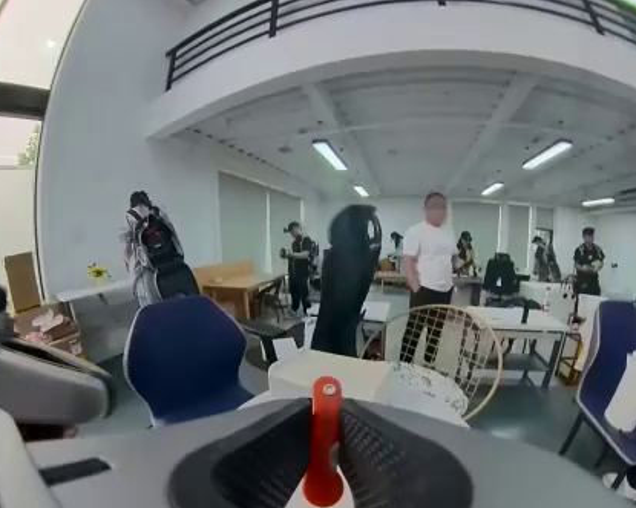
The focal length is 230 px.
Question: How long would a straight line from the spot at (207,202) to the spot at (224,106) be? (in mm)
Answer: 1714 mm.

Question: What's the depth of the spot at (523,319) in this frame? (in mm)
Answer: 1213 mm.

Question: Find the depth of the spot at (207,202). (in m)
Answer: 3.42 m.

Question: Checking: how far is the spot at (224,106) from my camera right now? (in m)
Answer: 2.03 m.

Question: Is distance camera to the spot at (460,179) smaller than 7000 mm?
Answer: Yes.

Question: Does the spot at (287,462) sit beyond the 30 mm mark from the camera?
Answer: Yes.

